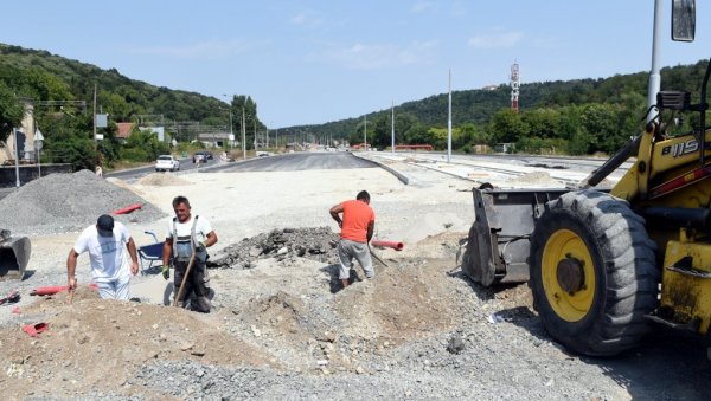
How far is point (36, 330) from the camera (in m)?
5.41
